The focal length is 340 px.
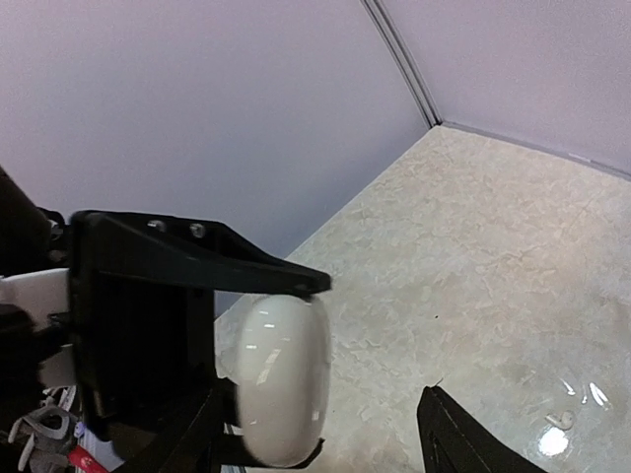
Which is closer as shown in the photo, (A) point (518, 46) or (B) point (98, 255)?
(B) point (98, 255)

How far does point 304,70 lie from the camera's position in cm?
62.1

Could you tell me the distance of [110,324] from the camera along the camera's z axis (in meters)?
0.107

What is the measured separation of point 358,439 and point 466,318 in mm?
204

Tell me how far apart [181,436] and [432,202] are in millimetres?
566

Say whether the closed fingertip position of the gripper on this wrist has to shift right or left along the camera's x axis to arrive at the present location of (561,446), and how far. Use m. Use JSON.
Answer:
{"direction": "right", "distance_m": 0.239}

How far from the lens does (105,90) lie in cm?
48.7

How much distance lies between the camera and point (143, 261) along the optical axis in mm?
99

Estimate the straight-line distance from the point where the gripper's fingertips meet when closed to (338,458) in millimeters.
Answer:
343

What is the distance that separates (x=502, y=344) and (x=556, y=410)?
0.106 metres

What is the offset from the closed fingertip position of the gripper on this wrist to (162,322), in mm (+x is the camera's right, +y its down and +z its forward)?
(-66, -16, 34)

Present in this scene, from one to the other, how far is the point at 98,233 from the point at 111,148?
550 mm

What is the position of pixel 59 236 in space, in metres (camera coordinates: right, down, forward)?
(-0.144, 0.000, 0.151)

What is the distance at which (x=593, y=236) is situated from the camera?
34.3 cm

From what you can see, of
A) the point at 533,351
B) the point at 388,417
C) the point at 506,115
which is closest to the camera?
the point at 533,351

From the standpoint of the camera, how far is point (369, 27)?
63.0cm

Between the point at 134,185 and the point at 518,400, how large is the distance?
0.694 metres

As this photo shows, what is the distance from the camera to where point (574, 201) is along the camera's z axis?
39.2 centimetres

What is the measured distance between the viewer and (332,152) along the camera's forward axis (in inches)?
28.26

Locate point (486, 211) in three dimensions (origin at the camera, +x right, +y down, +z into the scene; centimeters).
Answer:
(26.9, -3.8, 48.6)

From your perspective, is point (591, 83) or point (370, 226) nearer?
point (591, 83)

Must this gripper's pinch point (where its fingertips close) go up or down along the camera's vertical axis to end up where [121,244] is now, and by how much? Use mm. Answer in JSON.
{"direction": "up", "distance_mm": 49}

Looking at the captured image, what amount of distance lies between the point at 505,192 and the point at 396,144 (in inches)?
13.55

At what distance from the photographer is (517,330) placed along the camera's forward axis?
1.110 feet

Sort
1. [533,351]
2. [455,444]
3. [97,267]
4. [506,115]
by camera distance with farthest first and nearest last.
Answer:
[506,115]
[533,351]
[97,267]
[455,444]

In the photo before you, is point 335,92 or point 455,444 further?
point 335,92

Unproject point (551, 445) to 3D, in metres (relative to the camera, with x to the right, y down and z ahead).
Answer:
(0.232, 0.209, 0.230)
